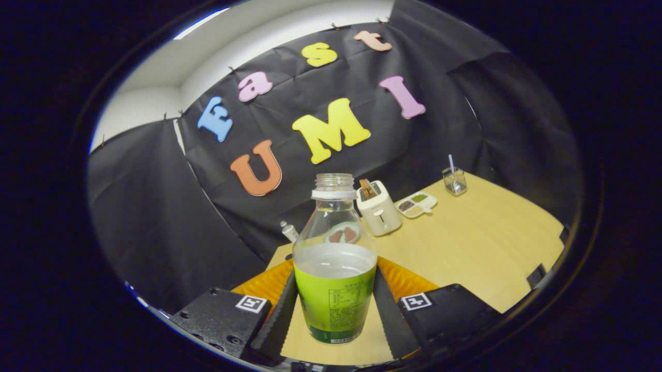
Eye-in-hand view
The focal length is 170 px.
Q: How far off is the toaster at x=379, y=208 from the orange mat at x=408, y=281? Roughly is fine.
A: Approx. 0.50 metres.
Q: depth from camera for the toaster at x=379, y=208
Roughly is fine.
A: Approx. 0.57 metres.
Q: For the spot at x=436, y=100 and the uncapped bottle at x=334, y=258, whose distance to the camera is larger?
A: The spot at x=436, y=100.
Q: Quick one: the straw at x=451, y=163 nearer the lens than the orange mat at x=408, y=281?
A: No.
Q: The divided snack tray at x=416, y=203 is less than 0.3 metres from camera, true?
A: No.
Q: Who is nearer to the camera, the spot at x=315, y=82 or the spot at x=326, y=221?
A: The spot at x=326, y=221.
